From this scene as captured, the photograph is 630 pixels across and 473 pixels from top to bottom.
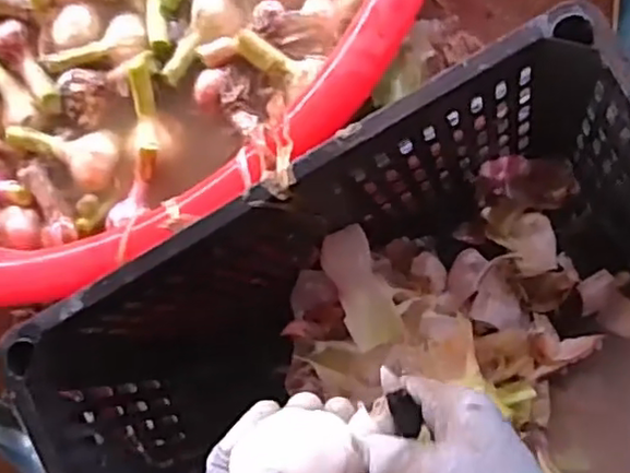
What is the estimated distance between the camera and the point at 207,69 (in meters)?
0.593

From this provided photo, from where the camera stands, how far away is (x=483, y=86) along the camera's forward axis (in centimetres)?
43.3

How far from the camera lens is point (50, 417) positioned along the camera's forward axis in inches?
18.26

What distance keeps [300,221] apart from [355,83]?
0.337 feet

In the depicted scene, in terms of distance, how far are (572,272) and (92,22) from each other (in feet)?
1.435

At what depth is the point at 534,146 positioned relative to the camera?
1.849 feet

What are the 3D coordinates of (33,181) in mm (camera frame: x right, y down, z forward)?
(-220, -40, 612)

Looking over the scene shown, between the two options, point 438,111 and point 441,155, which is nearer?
point 438,111

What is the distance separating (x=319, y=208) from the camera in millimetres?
491

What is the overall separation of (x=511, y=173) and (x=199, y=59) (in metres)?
0.266

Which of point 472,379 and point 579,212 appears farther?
point 579,212

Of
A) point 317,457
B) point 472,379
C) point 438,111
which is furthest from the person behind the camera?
point 472,379

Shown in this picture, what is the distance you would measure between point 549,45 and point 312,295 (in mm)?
287

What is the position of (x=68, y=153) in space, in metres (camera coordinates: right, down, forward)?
(-0.192, -0.062, 0.609)

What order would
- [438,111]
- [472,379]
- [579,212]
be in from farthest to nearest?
[579,212] → [472,379] → [438,111]

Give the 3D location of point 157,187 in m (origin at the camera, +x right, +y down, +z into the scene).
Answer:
(-0.122, -0.036, 0.595)

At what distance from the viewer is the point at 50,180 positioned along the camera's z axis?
612 millimetres

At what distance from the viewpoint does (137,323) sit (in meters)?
0.524

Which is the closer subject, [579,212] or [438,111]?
[438,111]

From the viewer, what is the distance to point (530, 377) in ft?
1.699

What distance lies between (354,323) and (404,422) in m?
0.212

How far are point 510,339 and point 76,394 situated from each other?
1.037 feet

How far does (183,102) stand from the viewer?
0.593 meters
